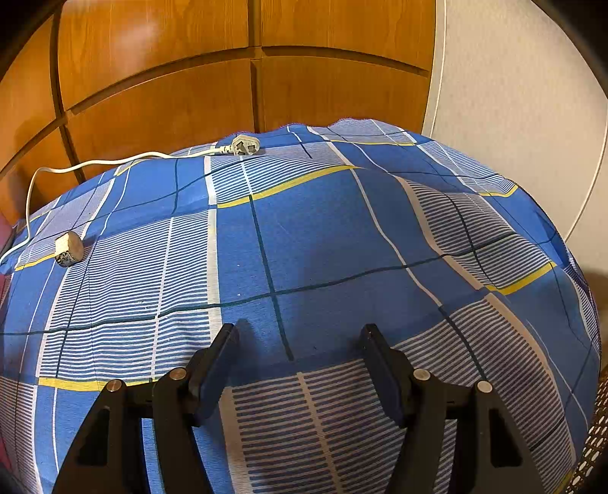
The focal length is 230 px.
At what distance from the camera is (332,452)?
0.258 feet

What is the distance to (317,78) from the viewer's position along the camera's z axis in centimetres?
32.2

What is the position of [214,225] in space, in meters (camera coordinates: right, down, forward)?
(-0.071, -0.034, 0.186)

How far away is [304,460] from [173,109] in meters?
0.468

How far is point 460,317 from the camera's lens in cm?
12.5

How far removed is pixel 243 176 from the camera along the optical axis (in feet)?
0.703

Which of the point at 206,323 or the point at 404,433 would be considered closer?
the point at 404,433

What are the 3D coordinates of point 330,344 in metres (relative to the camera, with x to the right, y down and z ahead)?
(0.016, 0.042, 0.118)

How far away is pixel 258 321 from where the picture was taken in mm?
128

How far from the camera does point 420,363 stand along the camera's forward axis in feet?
0.356

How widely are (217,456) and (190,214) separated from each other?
19.3 centimetres

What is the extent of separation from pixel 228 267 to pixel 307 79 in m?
0.379

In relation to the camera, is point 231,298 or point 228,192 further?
point 228,192

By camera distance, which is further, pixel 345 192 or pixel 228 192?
pixel 228 192

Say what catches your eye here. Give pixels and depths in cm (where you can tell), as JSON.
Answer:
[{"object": "small pale cut chunk", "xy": [68, 249]}, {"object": "plug", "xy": [245, 144], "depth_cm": 26.9}]

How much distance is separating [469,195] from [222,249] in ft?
1.003

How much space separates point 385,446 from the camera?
0.258ft

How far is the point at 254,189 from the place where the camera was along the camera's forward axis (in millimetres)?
212
